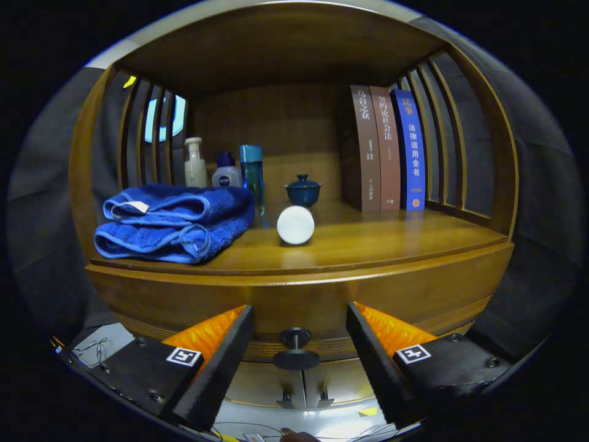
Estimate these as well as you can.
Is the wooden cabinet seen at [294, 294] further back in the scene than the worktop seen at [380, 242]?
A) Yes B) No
B
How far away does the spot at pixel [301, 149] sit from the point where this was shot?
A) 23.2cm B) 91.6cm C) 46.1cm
C
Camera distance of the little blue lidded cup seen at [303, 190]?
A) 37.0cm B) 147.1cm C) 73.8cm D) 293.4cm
A
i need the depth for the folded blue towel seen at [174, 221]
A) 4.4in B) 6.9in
B
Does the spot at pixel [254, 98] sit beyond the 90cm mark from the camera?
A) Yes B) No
B
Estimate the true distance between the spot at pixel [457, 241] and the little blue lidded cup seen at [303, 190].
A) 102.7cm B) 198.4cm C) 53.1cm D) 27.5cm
D
